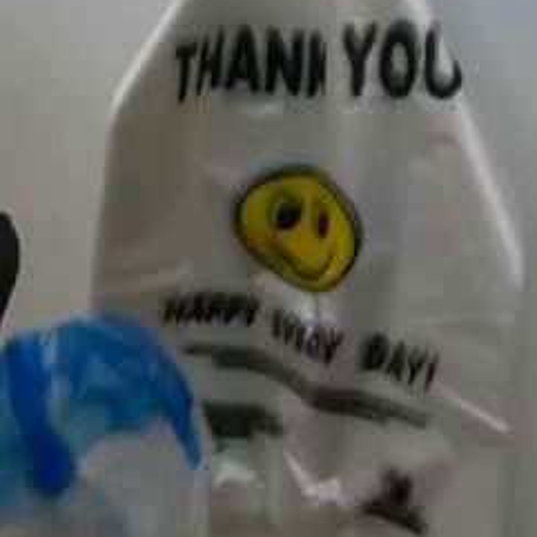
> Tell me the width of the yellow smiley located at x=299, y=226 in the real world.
8.6 centimetres wide.
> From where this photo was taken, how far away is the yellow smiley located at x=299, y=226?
Approximately 51.2 centimetres.
